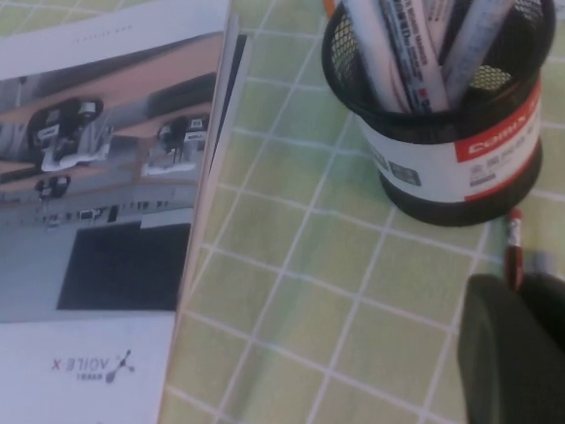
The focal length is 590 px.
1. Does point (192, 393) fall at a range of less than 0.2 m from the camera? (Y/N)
N.
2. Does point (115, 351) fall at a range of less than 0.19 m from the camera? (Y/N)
N.
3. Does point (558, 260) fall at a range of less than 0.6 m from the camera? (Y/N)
Y.
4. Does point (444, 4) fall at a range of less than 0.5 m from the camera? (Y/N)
Y.
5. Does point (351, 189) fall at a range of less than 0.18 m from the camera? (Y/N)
N.
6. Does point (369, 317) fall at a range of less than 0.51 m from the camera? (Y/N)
Y.
